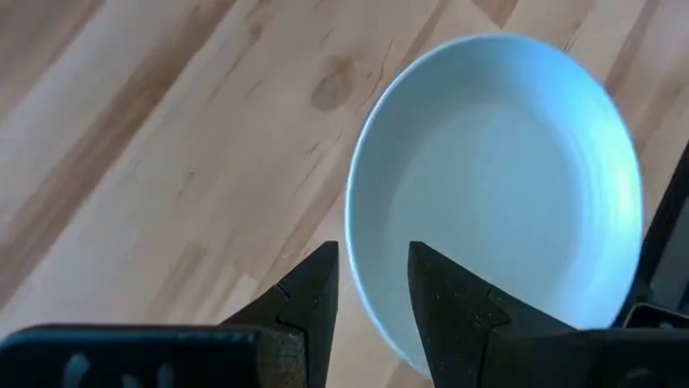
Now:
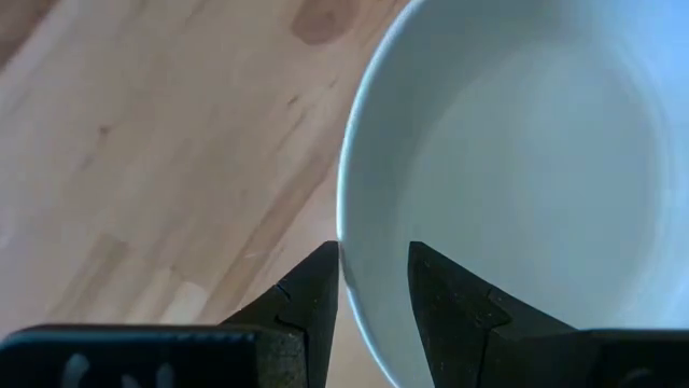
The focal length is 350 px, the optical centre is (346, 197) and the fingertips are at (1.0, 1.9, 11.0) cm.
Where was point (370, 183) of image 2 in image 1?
[367, 205]
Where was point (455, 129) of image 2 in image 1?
[425, 166]
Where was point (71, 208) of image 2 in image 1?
[169, 225]
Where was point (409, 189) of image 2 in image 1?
[394, 208]
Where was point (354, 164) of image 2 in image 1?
[358, 189]
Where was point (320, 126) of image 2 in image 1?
[330, 167]
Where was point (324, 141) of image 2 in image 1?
[334, 177]
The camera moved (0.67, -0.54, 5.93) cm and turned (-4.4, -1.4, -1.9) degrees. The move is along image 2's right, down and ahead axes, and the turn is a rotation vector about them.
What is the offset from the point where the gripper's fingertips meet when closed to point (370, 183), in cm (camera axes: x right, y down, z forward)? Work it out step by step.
Match in image 1: (367, 205)
Lens distortion: small
Corrected for the turn = (367, 205) rotated by (4.4, 1.4, 1.9) degrees = (376, 179)
Shift in x = 376 - 370 = 6 px, too small to triangulate
Depth by eye ~ 12.2 cm
Right of the camera = (x - centre x) * depth / focal length = (370 - 346) * 12.2 / 350 = 0.8 cm
Down from the camera = (y - centre y) * depth / focal length = (183 - 197) * 12.2 / 350 = -0.5 cm
Offset = (right, down, depth) - fingertips = (0.8, -0.5, 12.2) - (1.0, 1.9, 11.0) = (-0.2, -2.4, 1.2) cm
If I closed now, would that point be between the fingertips? no
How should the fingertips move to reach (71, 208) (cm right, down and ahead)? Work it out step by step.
Match in image 1: (169, 225)
Lens distortion: small
Corrected for the turn = (169, 225) rotated by (4.4, 1.4, 1.9) degrees = (180, 192)
Shift in x = 180 - 71 = 109 px
Pixels from centre = 180 - 346 = -166 px
Depth = (focal length * move right - pixels from centre * move ahead) / shift = (350 * 0.67 - (-166) * 5.93) / 109 = (234.5 - (-984.38)) / 109 = 1218.88 / 109 = 11.2 cm
Right of the camera = (x - centre x) * depth / focal length = (71 - 346) * 11.2 / 350 = -8.8 cm
Down from the camera = (y - centre y) * depth / focal length = (208 - 197) * 11.2 / 350 = 0.4 cm
Offset = (right, down, depth) - fingertips = (-8.8, 0.4, 11.2) - (1.0, 1.9, 11.0) = (-9.8, -1.5, 0.2) cm
If I closed now, would that point be between the fingertips? no
